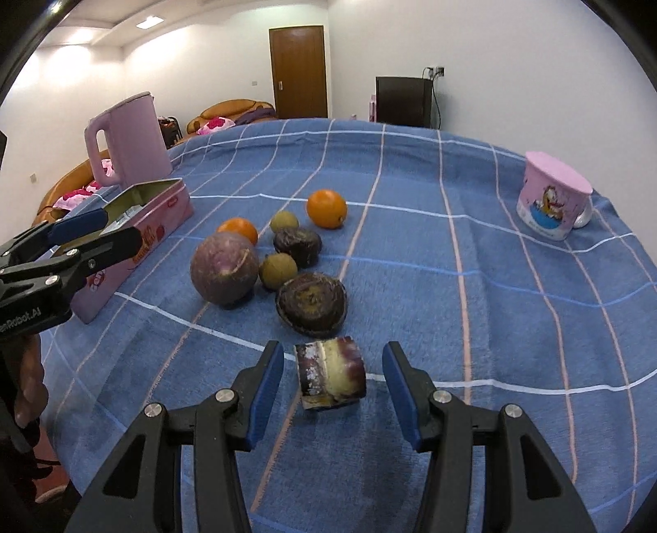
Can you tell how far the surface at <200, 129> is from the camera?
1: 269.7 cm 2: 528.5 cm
1
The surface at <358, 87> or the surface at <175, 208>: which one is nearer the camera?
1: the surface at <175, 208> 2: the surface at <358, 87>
1
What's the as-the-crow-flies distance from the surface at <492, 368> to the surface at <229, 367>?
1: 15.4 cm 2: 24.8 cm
1
